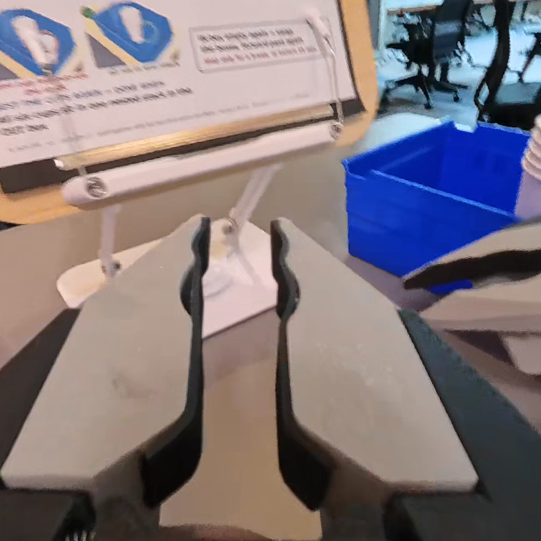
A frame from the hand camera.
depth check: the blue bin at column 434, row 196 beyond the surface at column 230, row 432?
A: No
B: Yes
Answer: B
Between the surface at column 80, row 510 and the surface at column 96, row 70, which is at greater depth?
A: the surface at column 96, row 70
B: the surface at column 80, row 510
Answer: A
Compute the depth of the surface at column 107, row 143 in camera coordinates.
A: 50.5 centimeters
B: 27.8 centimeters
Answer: B
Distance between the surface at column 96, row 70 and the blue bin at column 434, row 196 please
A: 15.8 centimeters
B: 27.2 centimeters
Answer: B
